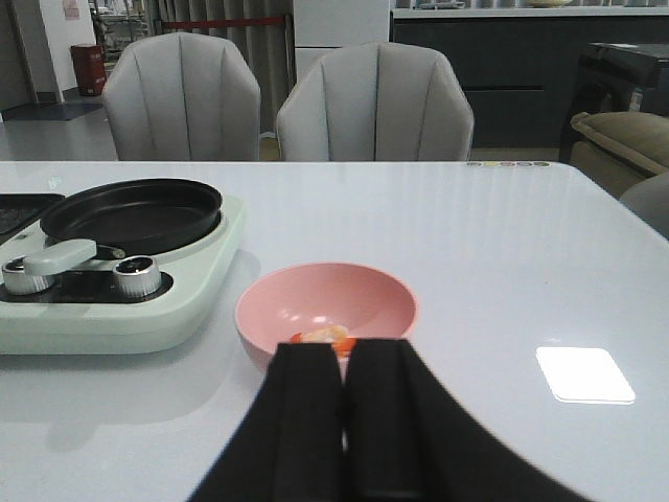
### How much extra depth does the surface at column 343, row 131 have over the surface at column 205, row 339? Use a full sentence.
The surface at column 343, row 131 is more remote from the camera than the surface at column 205, row 339 by 90.4 centimetres.

### Compute the depth of the shrimp at column 327, row 335 in camera coordinates. Use a full sentence.
The estimated depth of the shrimp at column 327, row 335 from the camera is 39.7 centimetres.

### So is the surface at column 661, row 163 further from the camera than 200 centimetres, would you say? Return a boolean.
False

### Tell me the distance from the viewpoint to the pink bowl at column 324, row 303. Use a full sentence.
The distance from the camera to the pink bowl at column 324, row 303 is 42.3 centimetres.

### Hey, which is nearer the camera, the surface at column 137, row 398 or the surface at column 389, row 152? Use a full sentence.
Comparing the surface at column 137, row 398 and the surface at column 389, row 152, the smaller distance from the camera belongs to the surface at column 137, row 398.

### Depth of the surface at column 436, row 137 minus depth of the surface at column 66, row 179? Use a full sentence.
The depth gap between the surface at column 66, row 179 and the farther surface at column 436, row 137 is 42.5 centimetres.

### Checking: how far is the pink bowl at column 324, row 303 from the shrimp at column 327, row 335? Use a full sentence.
A string stretched from the pink bowl at column 324, row 303 to the shrimp at column 327, row 335 would measure 3.4 centimetres.

